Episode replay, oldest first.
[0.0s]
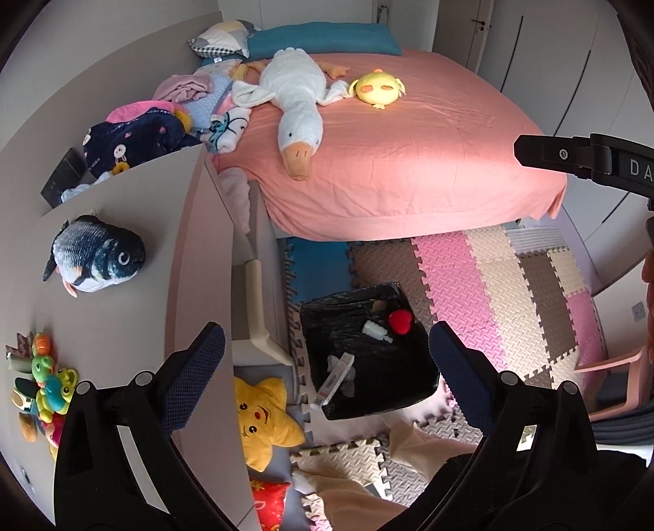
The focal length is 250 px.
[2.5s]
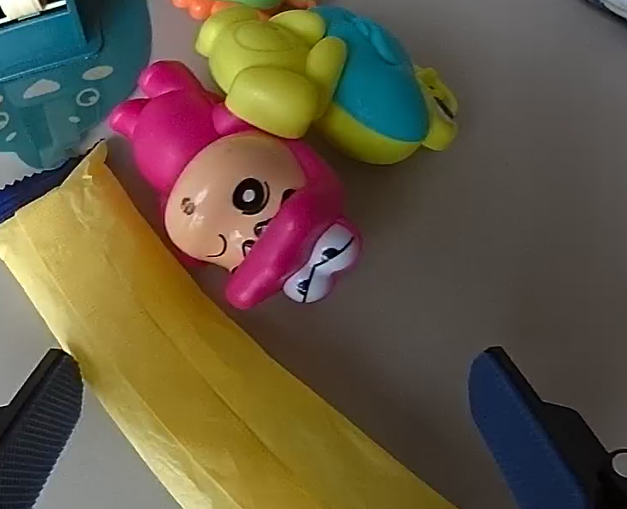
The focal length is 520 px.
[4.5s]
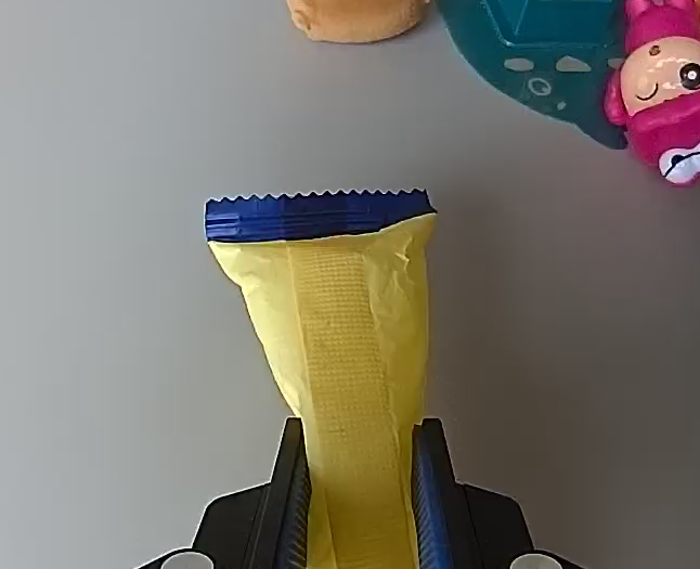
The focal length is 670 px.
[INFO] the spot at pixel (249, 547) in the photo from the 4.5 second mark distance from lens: 8.3 centimetres
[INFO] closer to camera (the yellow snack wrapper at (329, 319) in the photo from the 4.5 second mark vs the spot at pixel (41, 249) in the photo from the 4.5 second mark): the yellow snack wrapper at (329, 319) in the photo from the 4.5 second mark
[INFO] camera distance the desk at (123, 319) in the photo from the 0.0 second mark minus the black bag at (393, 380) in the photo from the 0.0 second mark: -59.2 centimetres
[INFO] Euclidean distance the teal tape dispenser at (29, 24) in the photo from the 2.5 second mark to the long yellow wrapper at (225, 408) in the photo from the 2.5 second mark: 13.0 centimetres
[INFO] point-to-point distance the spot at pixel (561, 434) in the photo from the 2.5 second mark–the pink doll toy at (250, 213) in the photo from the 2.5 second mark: 7.3 centimetres
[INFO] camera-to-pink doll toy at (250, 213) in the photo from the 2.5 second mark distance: 10.5 centimetres
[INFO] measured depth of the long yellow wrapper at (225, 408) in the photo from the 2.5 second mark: 10.3 centimetres
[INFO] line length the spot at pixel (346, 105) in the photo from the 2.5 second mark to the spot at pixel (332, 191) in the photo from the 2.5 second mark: 2.4 centimetres
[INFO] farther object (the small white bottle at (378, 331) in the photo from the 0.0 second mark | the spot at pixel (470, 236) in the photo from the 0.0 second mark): the spot at pixel (470, 236) in the photo from the 0.0 second mark
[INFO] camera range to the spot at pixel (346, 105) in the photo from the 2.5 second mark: 12.1 centimetres
